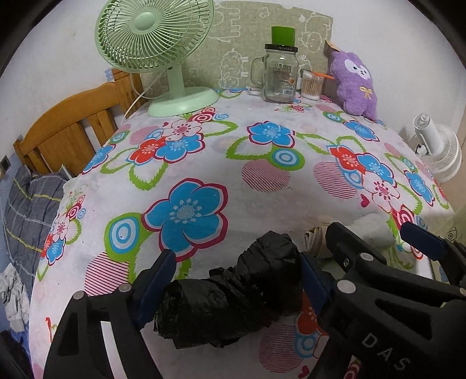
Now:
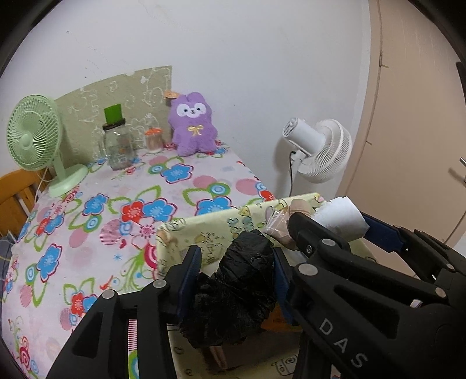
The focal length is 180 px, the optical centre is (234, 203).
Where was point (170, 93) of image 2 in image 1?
[331, 44]
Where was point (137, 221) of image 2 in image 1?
[364, 173]
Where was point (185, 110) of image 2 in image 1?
[355, 68]
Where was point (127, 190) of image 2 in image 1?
[314, 128]
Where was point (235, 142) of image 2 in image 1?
hidden
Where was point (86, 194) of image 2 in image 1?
[240, 118]
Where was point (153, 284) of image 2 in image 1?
on the gripper
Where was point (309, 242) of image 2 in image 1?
on the gripper
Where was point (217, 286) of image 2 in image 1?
on the gripper
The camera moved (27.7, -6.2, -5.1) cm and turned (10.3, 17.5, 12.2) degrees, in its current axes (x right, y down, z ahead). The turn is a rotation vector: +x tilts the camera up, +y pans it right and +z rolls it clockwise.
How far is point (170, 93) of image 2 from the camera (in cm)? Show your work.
Match in image 1: (331, 44)
Lens distortion: too large to triangulate
Depth ≈ 47.6 cm
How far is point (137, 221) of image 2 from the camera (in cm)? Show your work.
Match in image 1: (364, 173)
Lens distortion: too large to triangulate
Depth ≈ 29.5 cm
